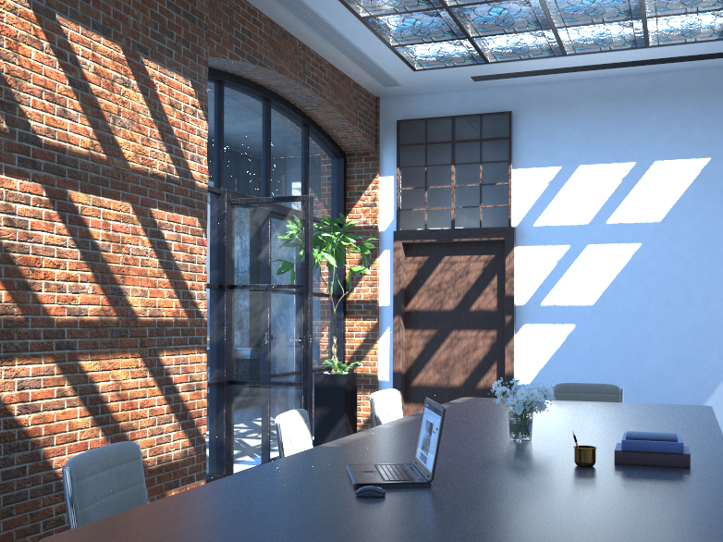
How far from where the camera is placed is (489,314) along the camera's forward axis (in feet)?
29.8

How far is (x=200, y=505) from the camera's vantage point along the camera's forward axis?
2.56m

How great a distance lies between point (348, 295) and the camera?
31.5 ft

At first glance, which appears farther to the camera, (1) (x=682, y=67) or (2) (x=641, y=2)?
(1) (x=682, y=67)

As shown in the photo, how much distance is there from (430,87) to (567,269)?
2526 millimetres

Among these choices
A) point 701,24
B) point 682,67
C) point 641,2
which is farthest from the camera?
point 682,67

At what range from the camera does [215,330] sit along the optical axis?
7122 mm

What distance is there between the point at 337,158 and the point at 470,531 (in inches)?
305

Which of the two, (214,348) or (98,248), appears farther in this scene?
(214,348)

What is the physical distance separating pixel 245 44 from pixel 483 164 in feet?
10.8

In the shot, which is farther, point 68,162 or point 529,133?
point 529,133

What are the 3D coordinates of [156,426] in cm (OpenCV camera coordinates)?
(-137, 105, 551)

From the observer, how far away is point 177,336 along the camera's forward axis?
5768mm

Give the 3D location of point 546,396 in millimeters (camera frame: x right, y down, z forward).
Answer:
(886, 598, 3852)

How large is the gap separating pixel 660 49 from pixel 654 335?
283cm

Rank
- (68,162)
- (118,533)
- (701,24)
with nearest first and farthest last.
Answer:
(118,533), (68,162), (701,24)

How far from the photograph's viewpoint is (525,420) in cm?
392

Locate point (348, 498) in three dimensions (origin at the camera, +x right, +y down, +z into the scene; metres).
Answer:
(-0.04, 0.74, 2.64)

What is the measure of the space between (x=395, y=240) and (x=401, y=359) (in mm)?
1355

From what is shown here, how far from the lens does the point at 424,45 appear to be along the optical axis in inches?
311

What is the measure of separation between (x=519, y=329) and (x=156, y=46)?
497cm

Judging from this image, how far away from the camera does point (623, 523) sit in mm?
2288

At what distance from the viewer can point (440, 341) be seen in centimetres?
927
